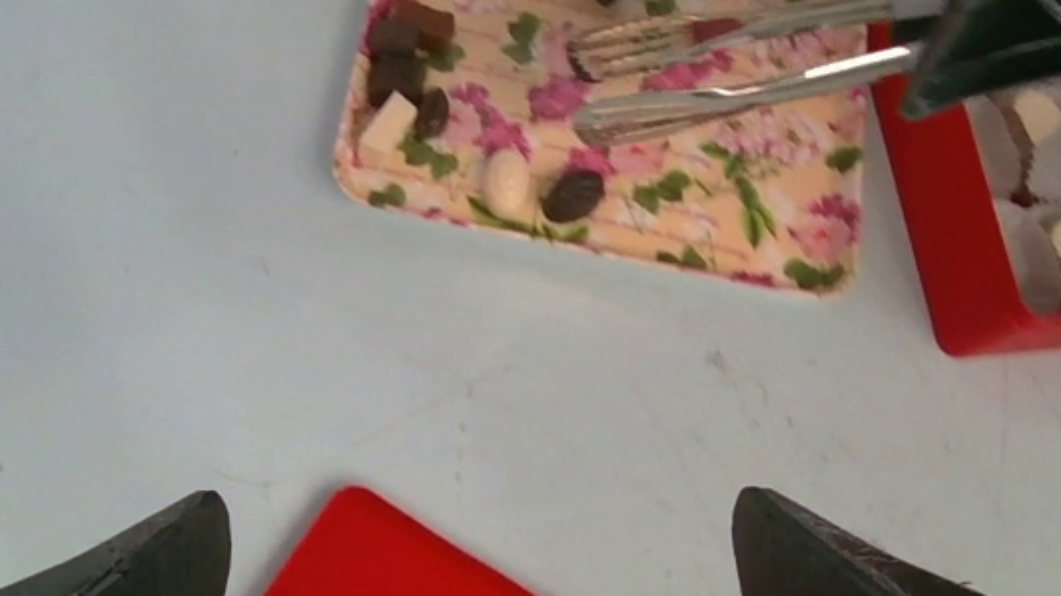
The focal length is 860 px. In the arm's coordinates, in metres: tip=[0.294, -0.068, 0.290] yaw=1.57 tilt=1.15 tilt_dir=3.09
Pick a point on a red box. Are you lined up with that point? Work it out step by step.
Red box: pixel (982, 319)
Where the gripper would land, going straight down: (423, 588)
Offset right in the picture ~ 0.297 m
Offset up in the picture ~ 0.141 m
Picture right, in the arm's axes = (cos(yaw), sin(yaw)) = (cos(1.57), sin(1.57)) = (0.001, 1.000)
Picture up, in the arm's axes = (-sin(yaw), cos(yaw)) = (-1.000, 0.001)
Move = offset right * picture right + offset up * picture up = 0.297 * (0.001, 1.000) + 0.141 * (-1.000, 0.001) = (-0.141, 0.297) m
New position = tip + move = (0.294, -0.068) + (-0.141, 0.297) = (0.153, 0.229) m
Length of the move = sqrt((-0.141)**2 + 0.297**2) = 0.329 m
Lined up (within 0.02 m)? 0.329 >= 0.02, so no
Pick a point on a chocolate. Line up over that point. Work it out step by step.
Chocolate: pixel (577, 190)
Where the gripper would land, going straight down: (423, 588)
Offset right in the picture ~ 0.079 m
Offset up in the picture ~ 0.212 m
Picture right, in the arm's axes = (cos(yaw), sin(yaw)) = (cos(1.57), sin(1.57)) = (0.001, 1.000)
Picture up, in the arm's axes = (-sin(yaw), cos(yaw)) = (-1.000, 0.001)
Move = offset right * picture right + offset up * picture up = 0.079 * (0.001, 1.000) + 0.212 * (-1.000, 0.001) = (-0.212, 0.079) m
New position = tip + move = (0.294, -0.068) + (-0.212, 0.079) = (0.082, 0.011) m
Length of the move = sqrt((-0.212)**2 + 0.079**2) = 0.226 m
Lined up before the move (within 0.02 m)? 0.226 >= 0.02, so no
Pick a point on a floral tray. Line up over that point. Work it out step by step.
Floral tray: pixel (730, 204)
Where the gripper would land, going straight down: (423, 588)
Offset right in the picture ~ 0.173 m
Offset up in the picture ~ 0.218 m
Picture right, in the arm's axes = (cos(yaw), sin(yaw)) = (cos(1.57), sin(1.57)) = (0.001, 1.000)
Picture up, in the arm's axes = (-sin(yaw), cos(yaw)) = (-1.000, 0.001)
Move = offset right * picture right + offset up * picture up = 0.173 * (0.001, 1.000) + 0.218 * (-1.000, 0.001) = (-0.218, 0.173) m
New position = tip + move = (0.294, -0.068) + (-0.218, 0.173) = (0.076, 0.105) m
Length of the move = sqrt((-0.218)**2 + 0.173**2) = 0.278 m
Lined up before the move (within 0.02 m)? 0.278 >= 0.02, so no
